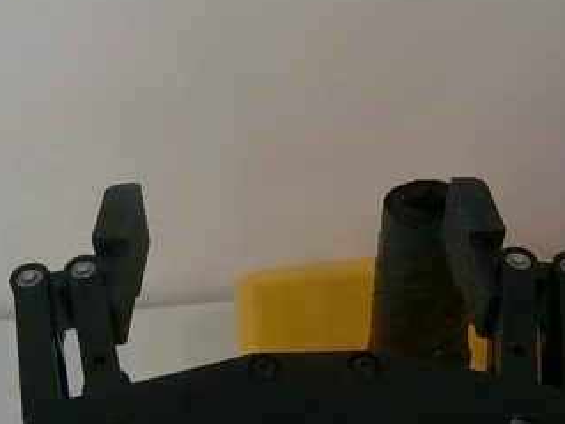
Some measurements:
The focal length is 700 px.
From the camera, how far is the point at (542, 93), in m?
Approximately 0.420 m.

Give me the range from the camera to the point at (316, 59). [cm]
Estimated at 38.2 cm.

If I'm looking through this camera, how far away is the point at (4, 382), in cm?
Roughly 45.3 cm from the viewpoint.

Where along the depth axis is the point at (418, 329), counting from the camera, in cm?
30.2 cm.

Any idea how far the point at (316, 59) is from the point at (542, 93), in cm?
Straight line: 14.6 cm.

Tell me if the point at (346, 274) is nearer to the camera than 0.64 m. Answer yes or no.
Yes.

